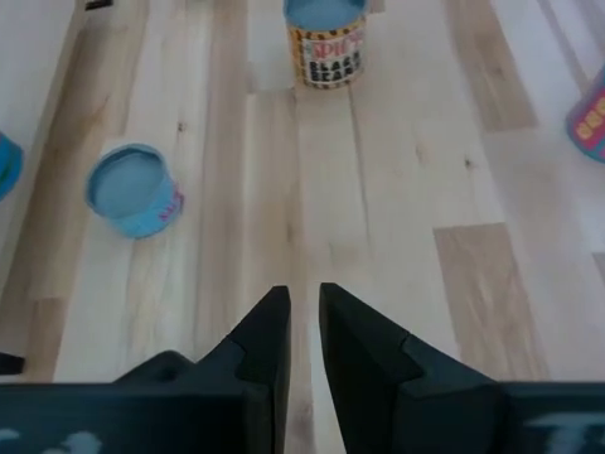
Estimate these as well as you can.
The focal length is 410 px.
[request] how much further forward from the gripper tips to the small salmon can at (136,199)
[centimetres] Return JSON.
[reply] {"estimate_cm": 19.6}
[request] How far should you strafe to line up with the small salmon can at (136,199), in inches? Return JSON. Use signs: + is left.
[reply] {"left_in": 4.2}
